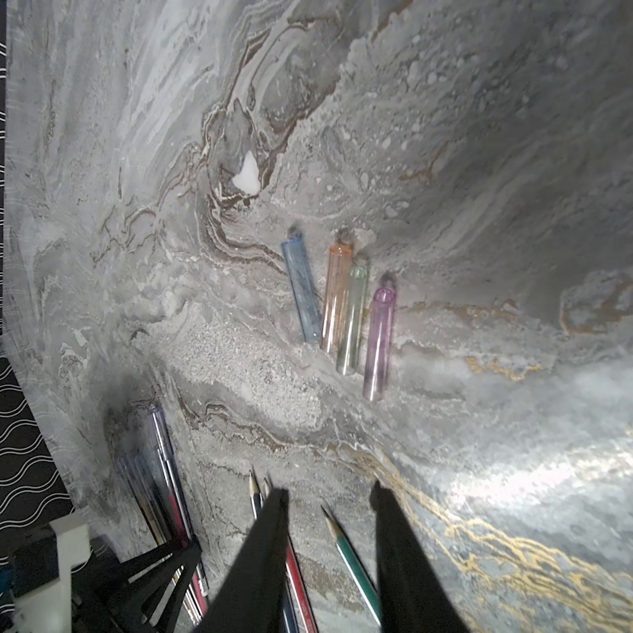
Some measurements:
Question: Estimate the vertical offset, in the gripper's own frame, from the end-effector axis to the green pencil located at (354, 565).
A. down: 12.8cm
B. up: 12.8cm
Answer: A

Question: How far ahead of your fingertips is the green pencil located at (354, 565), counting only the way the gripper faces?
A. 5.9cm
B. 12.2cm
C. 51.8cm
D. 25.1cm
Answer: A

